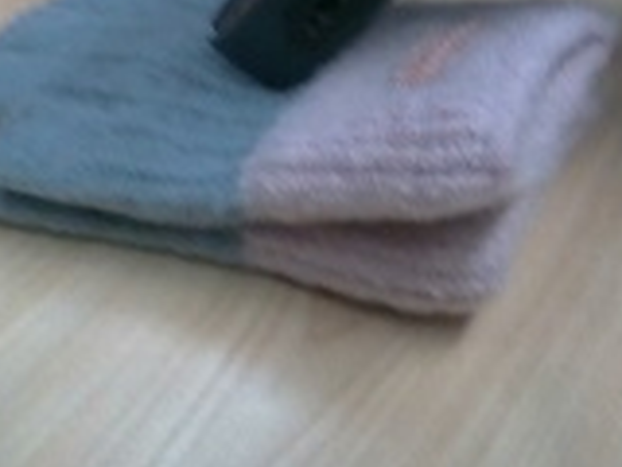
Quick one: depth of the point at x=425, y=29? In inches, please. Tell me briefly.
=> Close to 7.4 inches.
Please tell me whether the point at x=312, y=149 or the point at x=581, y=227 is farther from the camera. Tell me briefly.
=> The point at x=581, y=227, I'd say.
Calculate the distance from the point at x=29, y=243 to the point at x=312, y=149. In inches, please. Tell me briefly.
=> Around 2.8 inches.
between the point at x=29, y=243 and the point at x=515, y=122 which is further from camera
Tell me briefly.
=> The point at x=29, y=243 is further away.
